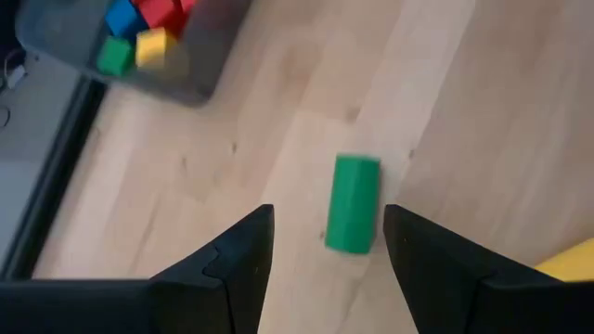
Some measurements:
Relative to the line the gripper points along, is the green cylinder at most 10 mm off?
=> No
Is the blue block near x=124, y=19 located at a straight-line distance greater than 500 mm from the gripper's fingertips?
=> No
